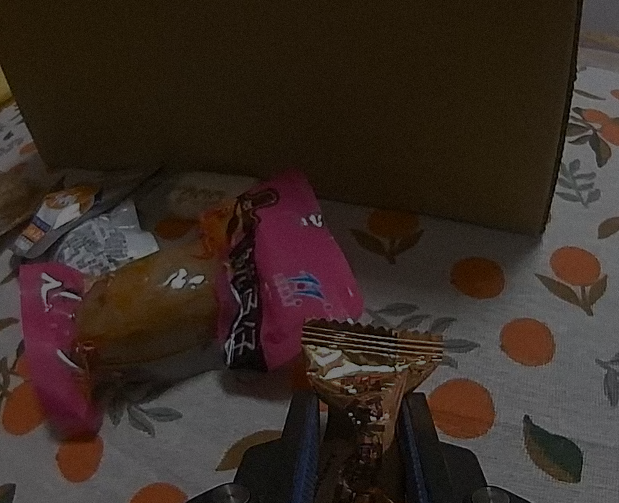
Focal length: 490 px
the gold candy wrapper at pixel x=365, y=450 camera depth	4.1 inches
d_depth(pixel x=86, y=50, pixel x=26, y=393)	1.8 inches
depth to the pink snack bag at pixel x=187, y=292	5.6 inches
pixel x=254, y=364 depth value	5.5 inches
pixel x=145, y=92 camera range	8.1 inches
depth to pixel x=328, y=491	4.0 inches
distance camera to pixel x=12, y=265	8.6 inches
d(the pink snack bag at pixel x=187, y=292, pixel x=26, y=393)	3.3 inches
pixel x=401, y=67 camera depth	5.9 inches
